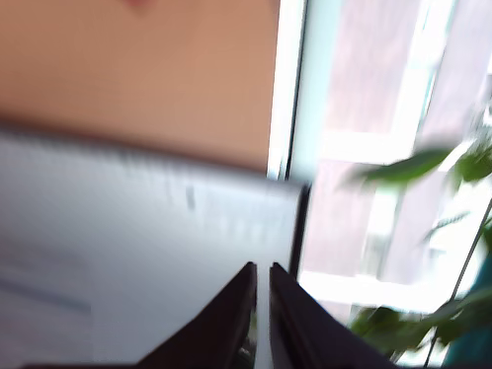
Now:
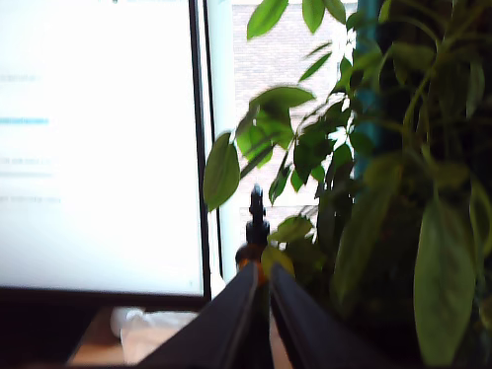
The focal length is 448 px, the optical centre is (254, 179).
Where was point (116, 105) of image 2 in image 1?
[179, 311]
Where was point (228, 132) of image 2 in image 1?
hidden
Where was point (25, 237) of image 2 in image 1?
out of view
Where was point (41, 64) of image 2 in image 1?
[88, 246]
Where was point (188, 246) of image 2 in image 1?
out of view
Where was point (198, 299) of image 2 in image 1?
out of view
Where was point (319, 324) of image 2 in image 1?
on the gripper
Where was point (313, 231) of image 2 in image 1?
out of view
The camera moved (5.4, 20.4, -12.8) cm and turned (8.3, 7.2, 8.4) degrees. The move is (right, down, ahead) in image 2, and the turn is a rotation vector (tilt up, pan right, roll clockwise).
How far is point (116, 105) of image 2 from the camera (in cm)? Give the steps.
Match in image 1: (179, 311)
Lens distortion: small
Without the rotation = (179, 311) rotated by (-8.3, -7.2, -8.4) degrees = (141, 405)
Disparity in y = 405 - 105 = 300 px
Pixels from centre = 405 - 179 = 226 px
Depth = (focal length * move down - pixels from centre * move ahead) / disparity = (448 * 20.4 - 226 * (-12.8)) / 300 = (9139.2 - (-2892.8)) / 300 = 12032 / 300 = 40.1 cm
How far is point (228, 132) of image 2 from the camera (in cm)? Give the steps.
Match in image 1: hidden, so can't triangulate
Depth ~ 44.9 cm
